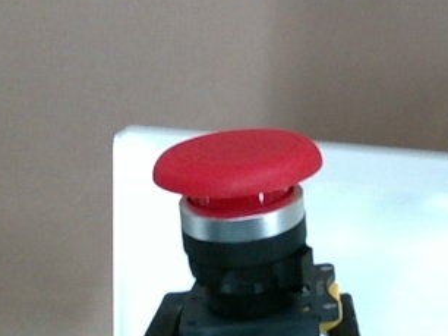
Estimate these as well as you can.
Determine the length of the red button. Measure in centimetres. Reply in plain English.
Roughly 3.9 cm at its longest.
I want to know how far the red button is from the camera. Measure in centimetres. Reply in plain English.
Around 12.7 cm.
